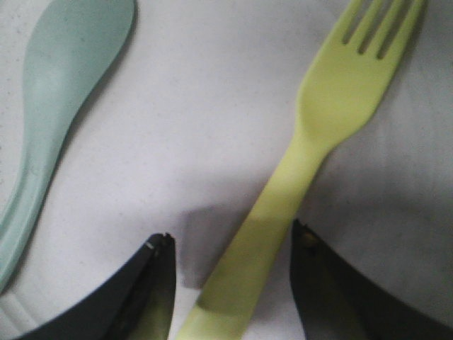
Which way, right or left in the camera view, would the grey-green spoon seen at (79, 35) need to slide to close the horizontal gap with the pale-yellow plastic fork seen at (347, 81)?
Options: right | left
right
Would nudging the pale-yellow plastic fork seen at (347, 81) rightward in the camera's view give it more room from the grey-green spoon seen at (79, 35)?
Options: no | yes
yes
